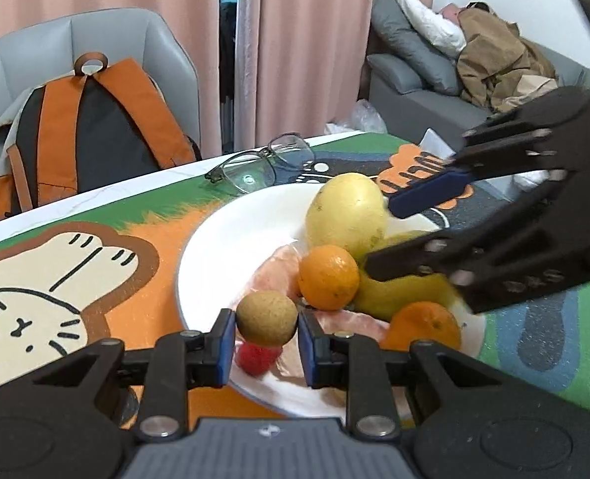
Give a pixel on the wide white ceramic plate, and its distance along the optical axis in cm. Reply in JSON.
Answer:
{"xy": [223, 242], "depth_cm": 25.3}

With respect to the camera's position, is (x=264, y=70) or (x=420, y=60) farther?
(x=420, y=60)

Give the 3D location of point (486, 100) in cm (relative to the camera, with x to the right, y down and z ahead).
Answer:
(102.6, -72.2, 166.8)

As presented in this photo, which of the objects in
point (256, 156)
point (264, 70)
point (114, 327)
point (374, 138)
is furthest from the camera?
point (264, 70)

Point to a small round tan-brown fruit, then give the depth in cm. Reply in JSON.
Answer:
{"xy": [266, 316], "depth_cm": 14.8}

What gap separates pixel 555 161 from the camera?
5.18 inches

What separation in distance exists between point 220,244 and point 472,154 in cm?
17.2

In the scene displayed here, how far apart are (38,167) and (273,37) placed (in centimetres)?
129.1

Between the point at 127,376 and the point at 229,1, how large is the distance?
1.65 meters

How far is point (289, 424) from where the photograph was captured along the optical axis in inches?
2.34

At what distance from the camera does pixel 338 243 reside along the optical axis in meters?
0.24

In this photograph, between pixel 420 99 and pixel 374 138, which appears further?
pixel 420 99

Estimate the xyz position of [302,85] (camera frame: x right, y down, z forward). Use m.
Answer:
(0.046, -0.754, 1.700)

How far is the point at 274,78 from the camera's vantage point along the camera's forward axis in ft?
5.18

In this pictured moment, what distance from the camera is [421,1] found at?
1949mm

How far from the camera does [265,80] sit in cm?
155.5

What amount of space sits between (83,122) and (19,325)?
1.350ft

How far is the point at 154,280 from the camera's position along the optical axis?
0.26m

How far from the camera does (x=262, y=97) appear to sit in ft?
5.25
